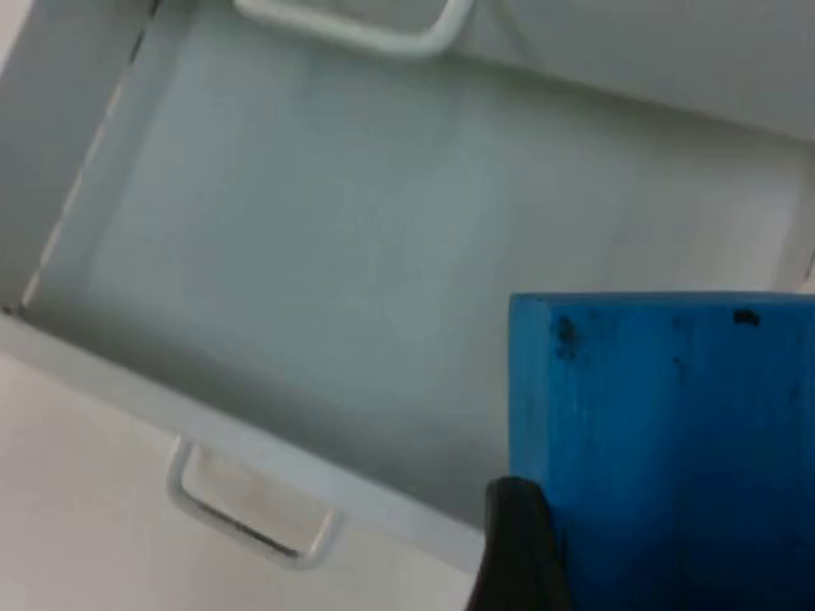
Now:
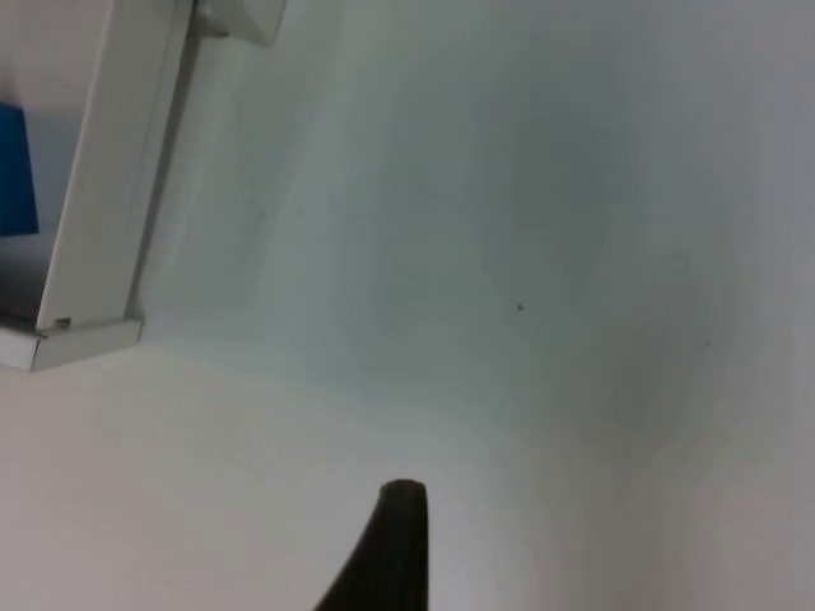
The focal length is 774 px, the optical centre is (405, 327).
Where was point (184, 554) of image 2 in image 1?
out of view
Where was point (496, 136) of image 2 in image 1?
out of view
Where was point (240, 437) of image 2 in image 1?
out of view
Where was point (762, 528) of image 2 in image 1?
out of view
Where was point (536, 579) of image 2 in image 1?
out of view
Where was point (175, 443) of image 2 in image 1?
out of view
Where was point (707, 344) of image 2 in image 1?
out of view
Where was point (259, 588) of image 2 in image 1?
out of view
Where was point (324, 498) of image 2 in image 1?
out of view
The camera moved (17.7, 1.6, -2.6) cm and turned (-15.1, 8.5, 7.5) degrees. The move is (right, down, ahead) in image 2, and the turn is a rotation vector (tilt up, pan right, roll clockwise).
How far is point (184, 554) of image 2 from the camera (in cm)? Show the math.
Match in image 1: out of view, so can't triangulate
Depth by eye ≈ 31.4 cm
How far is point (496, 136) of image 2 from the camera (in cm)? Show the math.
Match in image 1: out of view, so can't triangulate
Depth by eye ≈ 31.5 cm
